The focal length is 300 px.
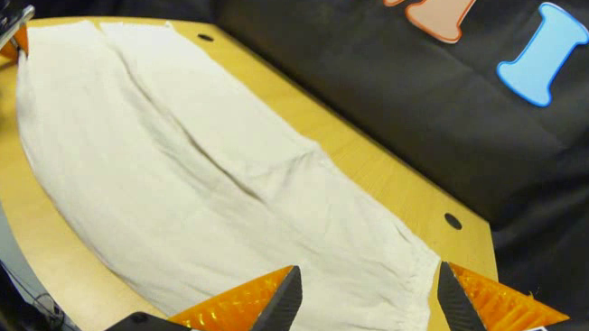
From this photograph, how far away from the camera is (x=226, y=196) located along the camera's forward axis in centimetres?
35.2

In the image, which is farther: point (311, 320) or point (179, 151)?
point (179, 151)

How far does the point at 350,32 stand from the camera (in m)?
0.631

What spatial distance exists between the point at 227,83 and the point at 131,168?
1.106ft

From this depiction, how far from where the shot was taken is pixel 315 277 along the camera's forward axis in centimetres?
30.6

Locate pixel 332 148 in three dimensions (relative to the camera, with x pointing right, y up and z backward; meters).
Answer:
(0.082, 0.042, -0.619)

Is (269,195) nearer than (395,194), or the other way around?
(269,195)

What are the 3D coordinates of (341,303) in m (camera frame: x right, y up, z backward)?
(0.041, -0.174, -0.284)

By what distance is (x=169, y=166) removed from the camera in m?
0.353

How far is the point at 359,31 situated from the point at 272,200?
0.515 metres

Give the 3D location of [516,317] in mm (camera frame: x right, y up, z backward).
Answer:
(77, -70, -71)

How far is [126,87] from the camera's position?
424mm

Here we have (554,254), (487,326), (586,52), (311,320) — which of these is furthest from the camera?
(554,254)

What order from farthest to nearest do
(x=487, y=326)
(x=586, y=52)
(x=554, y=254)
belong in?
1. (x=554, y=254)
2. (x=586, y=52)
3. (x=487, y=326)

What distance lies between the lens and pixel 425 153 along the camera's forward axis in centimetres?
68.3

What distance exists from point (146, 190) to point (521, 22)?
30.59 inches

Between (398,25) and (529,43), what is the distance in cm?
31.8

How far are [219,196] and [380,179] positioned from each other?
383 mm

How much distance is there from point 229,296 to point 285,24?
0.776m

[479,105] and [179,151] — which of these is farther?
[479,105]

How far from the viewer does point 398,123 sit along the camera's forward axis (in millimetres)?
679

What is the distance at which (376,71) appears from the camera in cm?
64.5

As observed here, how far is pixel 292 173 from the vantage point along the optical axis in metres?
0.462
